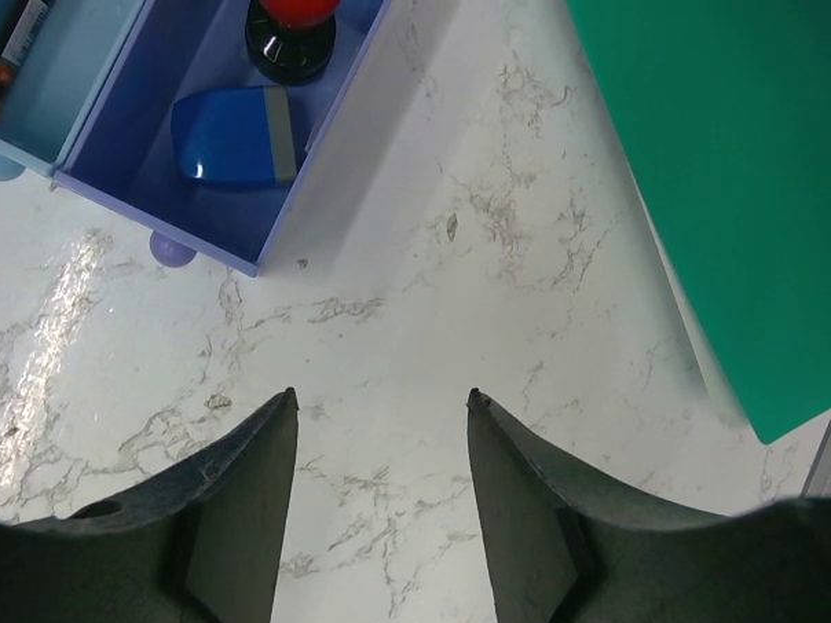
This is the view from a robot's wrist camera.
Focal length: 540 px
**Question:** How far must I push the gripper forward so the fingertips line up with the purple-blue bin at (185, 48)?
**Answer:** 0.167 m

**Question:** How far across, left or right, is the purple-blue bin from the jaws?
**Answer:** 0.086 m to the left

